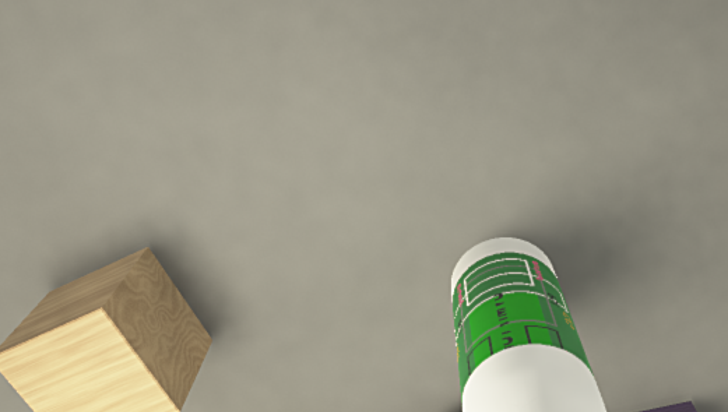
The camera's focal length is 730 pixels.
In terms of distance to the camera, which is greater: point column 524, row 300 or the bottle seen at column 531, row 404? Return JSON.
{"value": "point column 524, row 300"}

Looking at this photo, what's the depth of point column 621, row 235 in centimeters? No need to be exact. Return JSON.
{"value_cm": 31}

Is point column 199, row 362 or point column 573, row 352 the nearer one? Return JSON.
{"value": "point column 573, row 352"}

